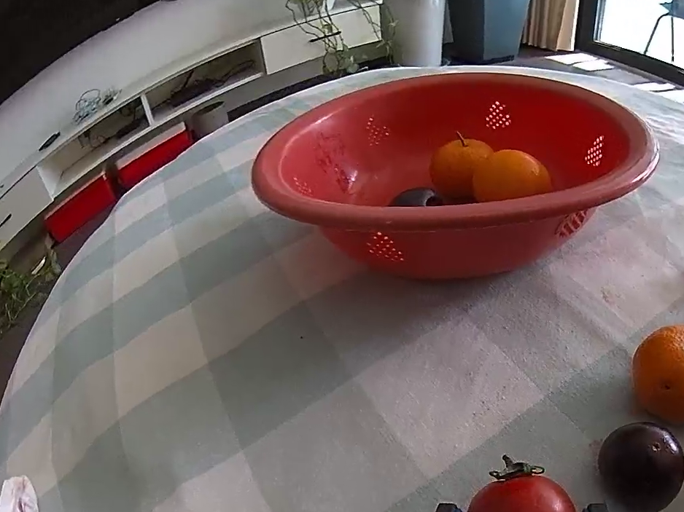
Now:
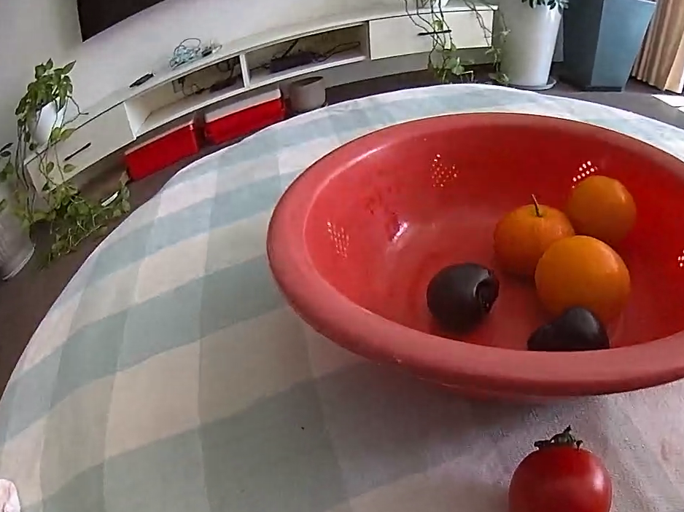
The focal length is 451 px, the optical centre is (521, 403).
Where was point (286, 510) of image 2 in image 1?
[301, 399]
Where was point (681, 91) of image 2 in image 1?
[573, 49]
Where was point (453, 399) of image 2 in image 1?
[423, 289]
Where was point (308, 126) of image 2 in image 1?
[238, 130]
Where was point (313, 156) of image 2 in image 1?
[251, 152]
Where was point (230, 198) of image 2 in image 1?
[183, 200]
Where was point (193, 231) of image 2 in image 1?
[156, 232]
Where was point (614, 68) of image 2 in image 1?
[504, 38]
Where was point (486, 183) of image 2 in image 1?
[414, 136]
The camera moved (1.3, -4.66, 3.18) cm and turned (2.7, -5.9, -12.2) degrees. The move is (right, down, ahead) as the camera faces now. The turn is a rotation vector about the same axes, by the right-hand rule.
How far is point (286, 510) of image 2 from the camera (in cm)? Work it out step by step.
In image 1: (301, 399)
Lens distortion: too large to triangulate
Depth by eye ≈ 13.7 cm
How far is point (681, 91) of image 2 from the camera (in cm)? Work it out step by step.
In image 1: (573, 49)
Lens distortion: too large to triangulate
Depth by eye ≈ 196.2 cm
